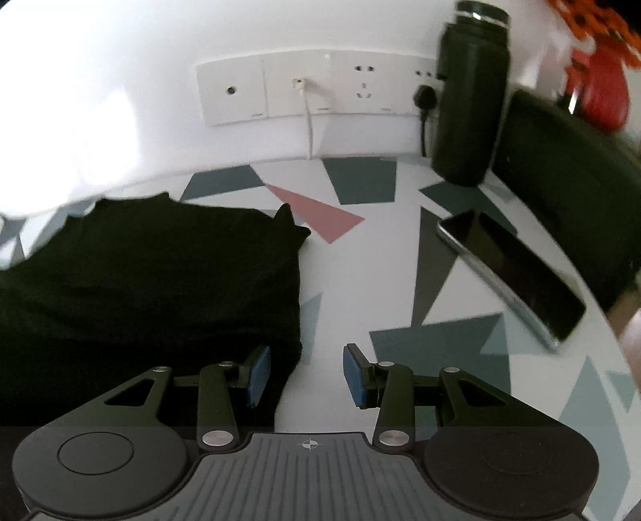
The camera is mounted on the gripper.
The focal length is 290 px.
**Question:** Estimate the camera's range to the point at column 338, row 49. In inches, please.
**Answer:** 11.4 inches

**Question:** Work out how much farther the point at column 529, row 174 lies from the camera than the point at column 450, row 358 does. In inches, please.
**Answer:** 4.8 inches

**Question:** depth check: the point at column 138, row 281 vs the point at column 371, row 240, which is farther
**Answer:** the point at column 371, row 240

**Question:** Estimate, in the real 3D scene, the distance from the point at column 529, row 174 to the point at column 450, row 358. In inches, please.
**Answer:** 12.4 inches

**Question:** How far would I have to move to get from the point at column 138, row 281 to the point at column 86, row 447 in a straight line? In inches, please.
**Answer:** 8.7 inches

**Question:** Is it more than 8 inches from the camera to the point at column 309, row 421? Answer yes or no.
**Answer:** no

